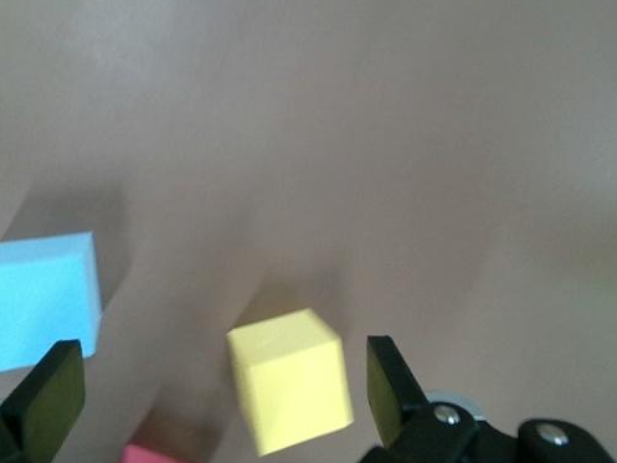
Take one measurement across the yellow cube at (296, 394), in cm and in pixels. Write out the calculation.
Actual size ≈ 8.4 cm
Edges: (274, 316), (309, 438)
Size in the image = √((309 - 274)² + (438 - 316)²) = 127 px
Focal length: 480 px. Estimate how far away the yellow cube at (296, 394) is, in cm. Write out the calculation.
Distance = focal length × actual size / size in the image = 480 × 8.4 / 127 = 31.7 cm
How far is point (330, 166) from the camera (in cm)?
36.4
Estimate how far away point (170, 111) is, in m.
0.332
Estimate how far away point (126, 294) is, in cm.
33.6
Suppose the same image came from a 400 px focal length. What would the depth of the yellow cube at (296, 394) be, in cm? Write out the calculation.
Distance = focal length × actual size / size in the image = 400 × 8.4 / 127 = 26.5 cm
